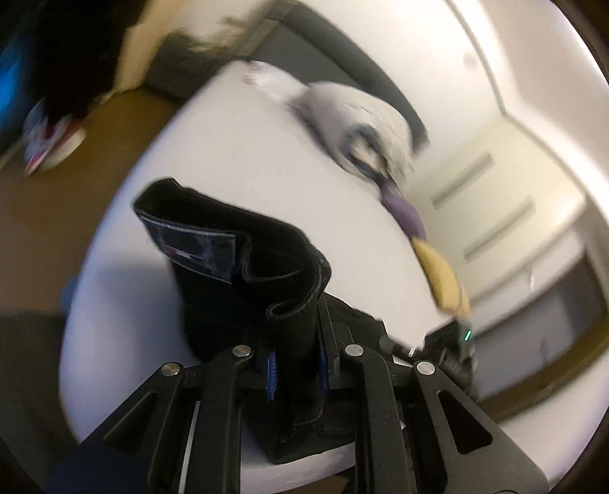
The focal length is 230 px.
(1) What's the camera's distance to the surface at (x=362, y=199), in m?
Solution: 1.10
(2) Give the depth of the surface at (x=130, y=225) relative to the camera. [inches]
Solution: 11
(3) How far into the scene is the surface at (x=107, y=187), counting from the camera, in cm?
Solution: 76
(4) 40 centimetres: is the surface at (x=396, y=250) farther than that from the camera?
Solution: Yes.
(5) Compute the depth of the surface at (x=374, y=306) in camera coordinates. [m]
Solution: 0.61
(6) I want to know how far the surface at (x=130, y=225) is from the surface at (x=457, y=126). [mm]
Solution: 3135
